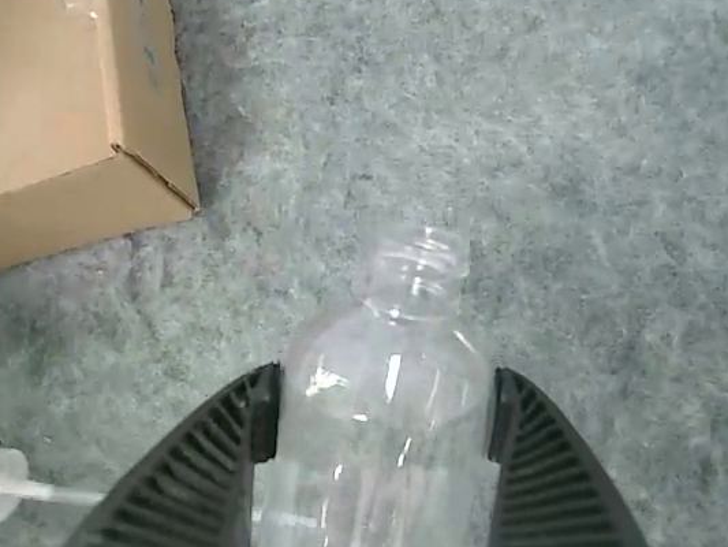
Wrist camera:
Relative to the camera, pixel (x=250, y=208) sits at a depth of 0.243 m.
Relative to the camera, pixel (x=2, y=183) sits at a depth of 0.255 m.
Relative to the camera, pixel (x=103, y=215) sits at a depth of 0.223 m.
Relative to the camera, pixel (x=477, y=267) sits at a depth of 0.222 m.
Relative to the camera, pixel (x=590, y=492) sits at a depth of 0.095 m.
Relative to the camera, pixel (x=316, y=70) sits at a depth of 0.251 m.
